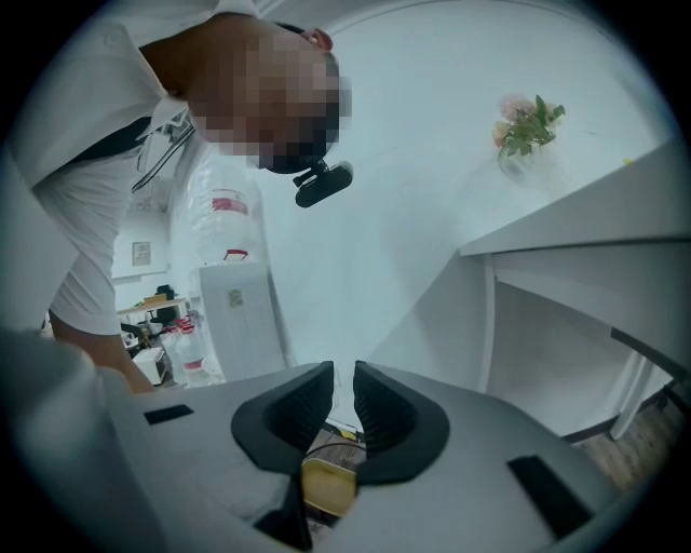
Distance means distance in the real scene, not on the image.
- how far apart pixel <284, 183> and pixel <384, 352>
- 73.7cm
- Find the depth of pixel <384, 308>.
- 45.0cm
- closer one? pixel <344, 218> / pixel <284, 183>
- pixel <344, 218>
